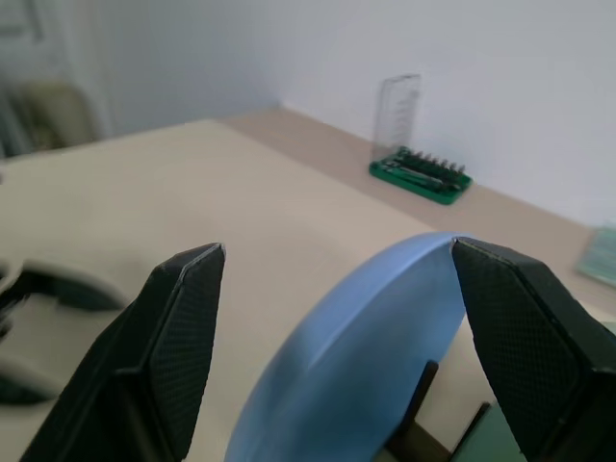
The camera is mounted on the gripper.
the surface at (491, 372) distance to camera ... 8.1 cm.
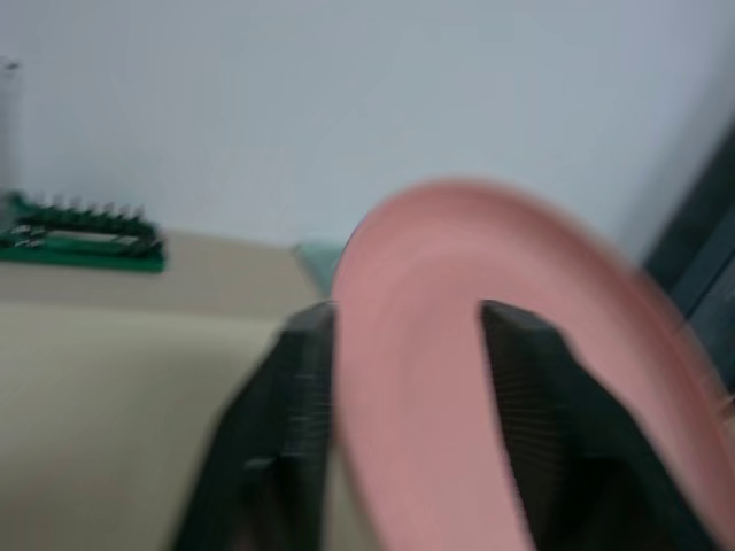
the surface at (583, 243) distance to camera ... 23.5 cm.
